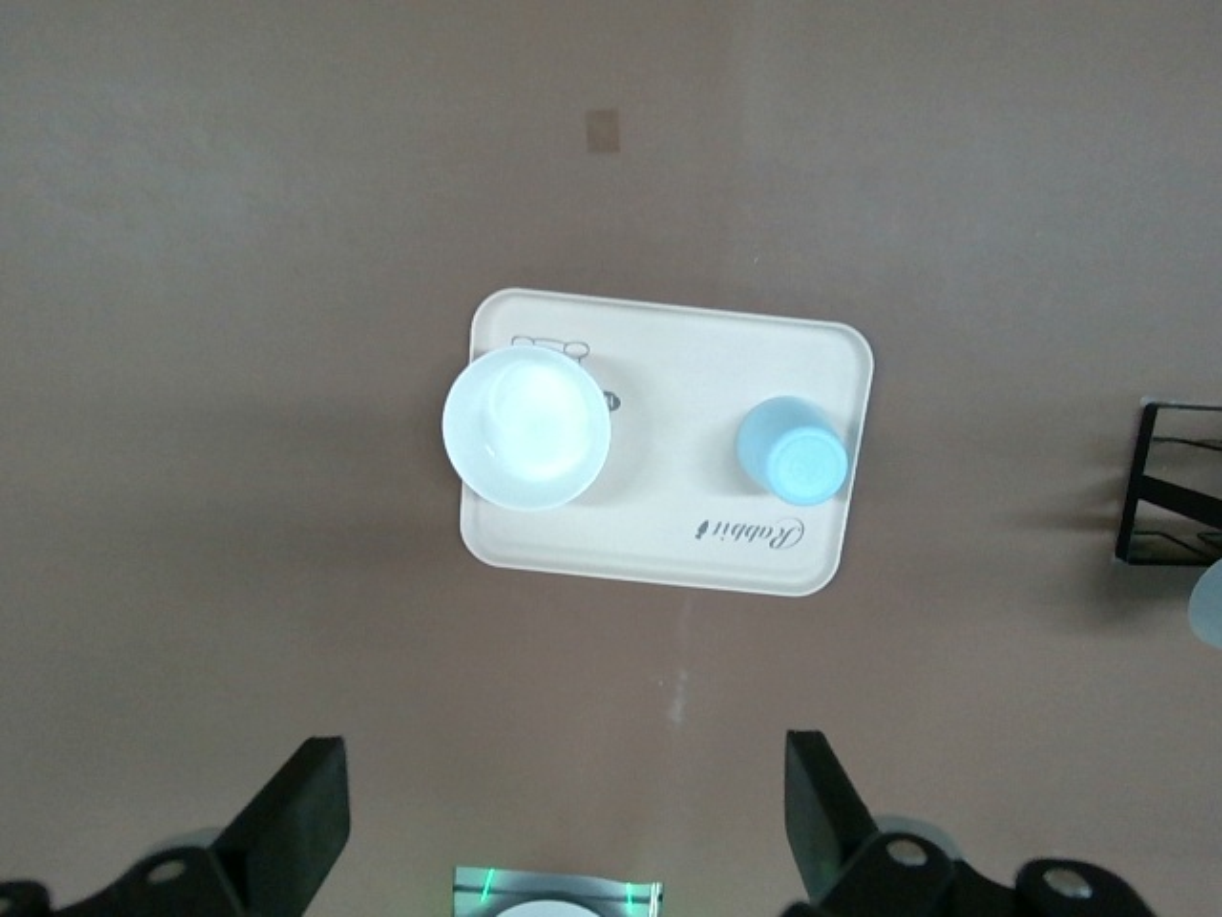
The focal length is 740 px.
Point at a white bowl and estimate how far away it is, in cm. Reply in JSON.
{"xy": [527, 423], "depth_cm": 56.0}
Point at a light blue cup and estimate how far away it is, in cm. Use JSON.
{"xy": [791, 449], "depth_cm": 48.9}
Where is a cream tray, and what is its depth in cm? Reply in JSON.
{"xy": [652, 547], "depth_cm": 60.0}
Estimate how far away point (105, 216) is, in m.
0.55
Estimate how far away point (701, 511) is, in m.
0.59
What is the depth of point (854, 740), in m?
0.64
